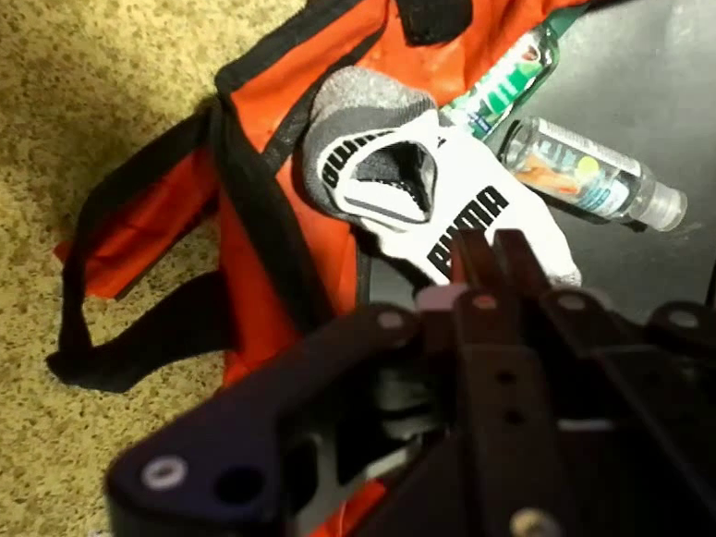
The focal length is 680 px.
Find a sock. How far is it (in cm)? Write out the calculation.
Location: (403, 175)
Edges: (399, 258), (480, 141)
Size in the image = √((480 − 399)² + (258 − 141)²) = 142 px
True size ≈ 7.0 cm
Depth = focal length × true size / size in the image = 680 × 7.0 / 142 = 33.5 cm
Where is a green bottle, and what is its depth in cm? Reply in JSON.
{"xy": [481, 108], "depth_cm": 34.4}
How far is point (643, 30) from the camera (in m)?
0.371
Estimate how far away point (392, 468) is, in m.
0.122
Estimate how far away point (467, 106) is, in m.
0.342
